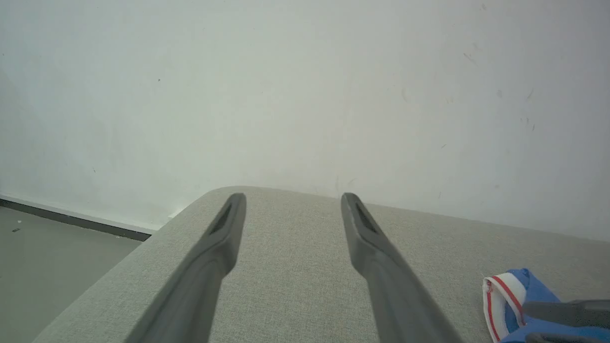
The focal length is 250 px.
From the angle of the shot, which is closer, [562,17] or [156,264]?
[156,264]

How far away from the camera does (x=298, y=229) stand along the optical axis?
1.320 feet

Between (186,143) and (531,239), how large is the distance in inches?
31.67

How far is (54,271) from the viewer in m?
0.766

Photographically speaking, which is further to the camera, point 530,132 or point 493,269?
point 530,132

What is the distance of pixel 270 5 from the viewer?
1.691ft

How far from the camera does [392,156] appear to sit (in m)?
0.613

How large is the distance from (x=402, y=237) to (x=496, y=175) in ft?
1.239

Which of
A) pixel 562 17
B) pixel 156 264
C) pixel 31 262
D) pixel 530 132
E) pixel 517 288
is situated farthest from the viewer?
pixel 31 262

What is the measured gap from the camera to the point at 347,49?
0.527 meters

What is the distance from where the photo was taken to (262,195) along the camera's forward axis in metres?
0.521

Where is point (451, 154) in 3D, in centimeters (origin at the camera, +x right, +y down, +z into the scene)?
(35.0, -4.0, 58.7)

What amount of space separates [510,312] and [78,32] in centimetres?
102.4

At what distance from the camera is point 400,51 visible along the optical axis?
1.682 ft

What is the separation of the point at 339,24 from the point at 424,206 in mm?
494

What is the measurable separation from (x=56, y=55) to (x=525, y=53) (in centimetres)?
116.7

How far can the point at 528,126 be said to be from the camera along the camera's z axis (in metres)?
0.533

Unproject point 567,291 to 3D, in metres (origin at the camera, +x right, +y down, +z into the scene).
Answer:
(0.329, 0.151, 0.294)

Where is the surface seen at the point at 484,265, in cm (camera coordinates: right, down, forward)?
(24.6, 13.0, 33.7)

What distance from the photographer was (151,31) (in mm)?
577

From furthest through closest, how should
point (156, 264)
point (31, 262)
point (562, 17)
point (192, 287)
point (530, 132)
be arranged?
point (31, 262) > point (530, 132) > point (562, 17) > point (156, 264) > point (192, 287)

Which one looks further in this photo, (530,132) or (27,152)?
(27,152)

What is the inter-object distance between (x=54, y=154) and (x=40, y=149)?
0.192 ft
